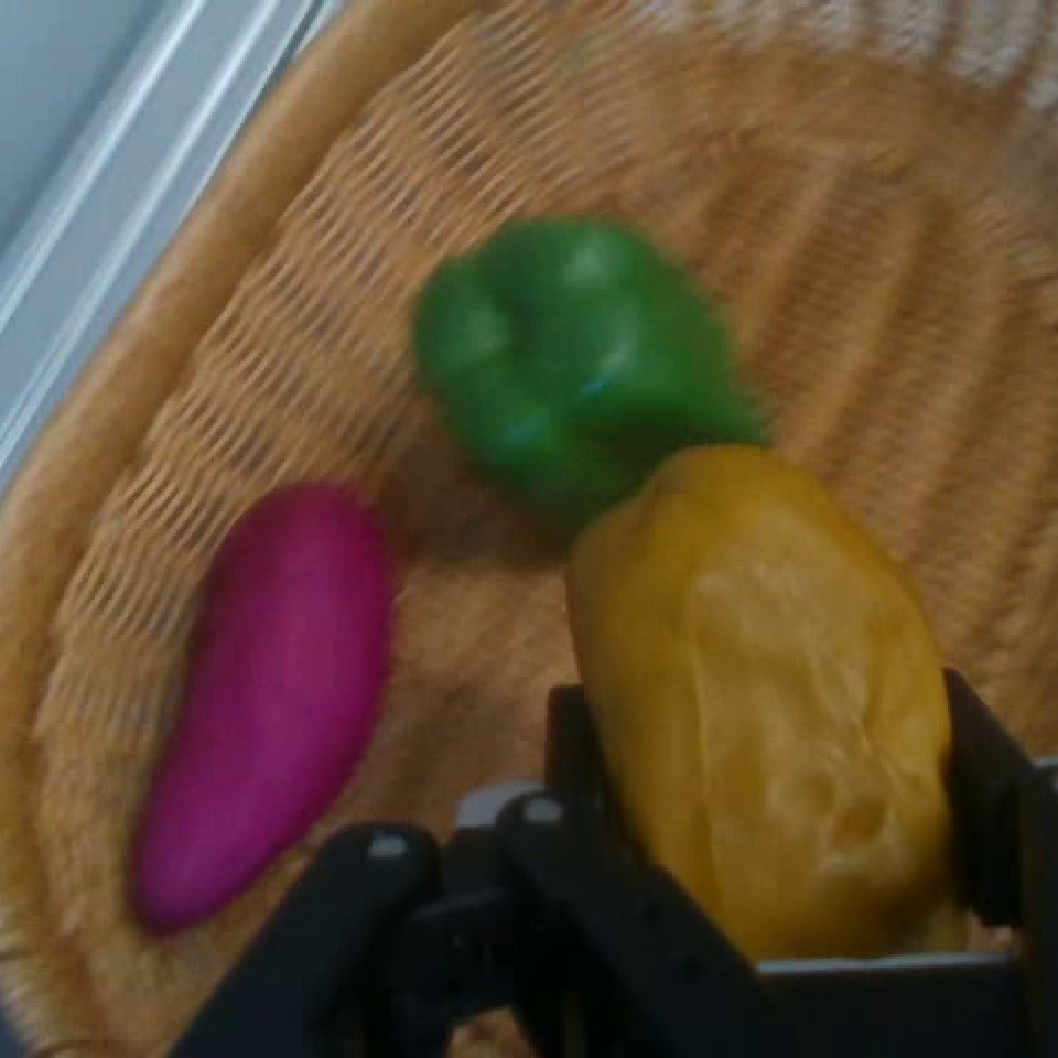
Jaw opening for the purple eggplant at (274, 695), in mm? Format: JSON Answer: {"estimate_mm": 45}
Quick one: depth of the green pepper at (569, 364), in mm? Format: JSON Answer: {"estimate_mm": 292}
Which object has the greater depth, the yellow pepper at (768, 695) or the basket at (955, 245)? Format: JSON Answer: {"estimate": "basket"}
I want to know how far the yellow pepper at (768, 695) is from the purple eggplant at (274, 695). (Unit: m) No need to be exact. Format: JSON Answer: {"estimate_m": 0.17}
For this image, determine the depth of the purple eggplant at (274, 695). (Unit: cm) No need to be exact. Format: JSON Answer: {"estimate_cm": 30}
